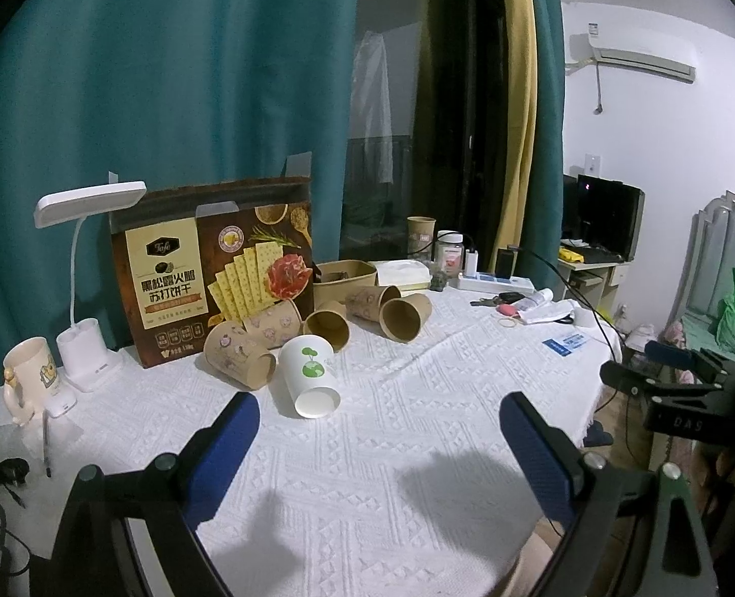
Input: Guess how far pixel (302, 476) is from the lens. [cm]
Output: Somewhere near 26.7 cm.
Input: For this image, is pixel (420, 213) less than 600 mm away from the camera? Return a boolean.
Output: false
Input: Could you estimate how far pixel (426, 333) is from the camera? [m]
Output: Roughly 0.542 m.
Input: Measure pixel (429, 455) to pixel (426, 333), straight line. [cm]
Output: My estimate is 27.0 cm.
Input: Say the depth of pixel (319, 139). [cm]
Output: The camera is 55.6 cm from pixel (319, 139).
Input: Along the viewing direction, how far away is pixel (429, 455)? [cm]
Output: 29.6 cm, roughly.
